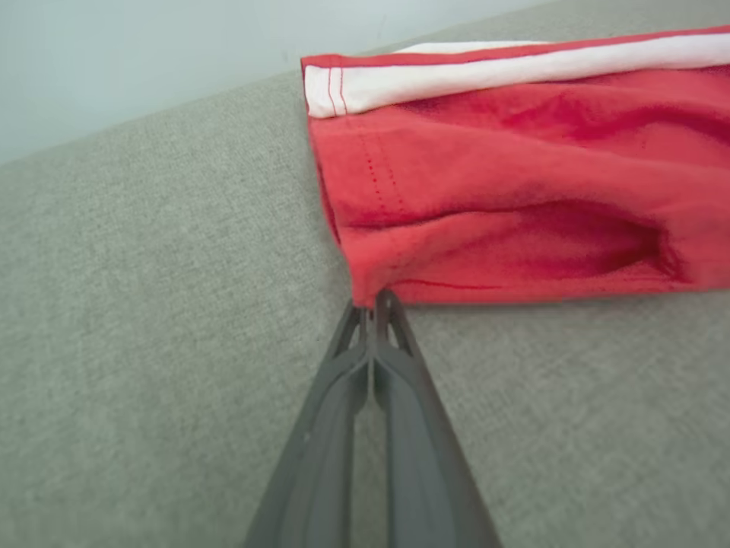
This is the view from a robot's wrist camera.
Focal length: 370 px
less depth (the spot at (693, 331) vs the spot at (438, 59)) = the spot at (693, 331)
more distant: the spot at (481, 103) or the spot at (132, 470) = the spot at (481, 103)
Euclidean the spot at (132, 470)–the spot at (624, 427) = 116 mm
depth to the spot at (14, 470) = 85 mm
